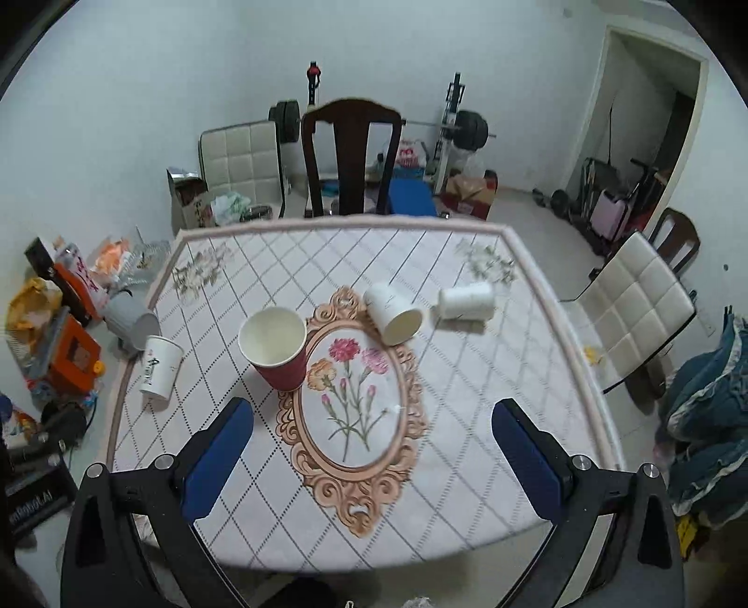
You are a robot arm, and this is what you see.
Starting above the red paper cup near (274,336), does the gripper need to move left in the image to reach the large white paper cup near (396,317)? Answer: No
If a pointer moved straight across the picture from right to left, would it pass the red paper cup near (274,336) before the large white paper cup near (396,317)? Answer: No
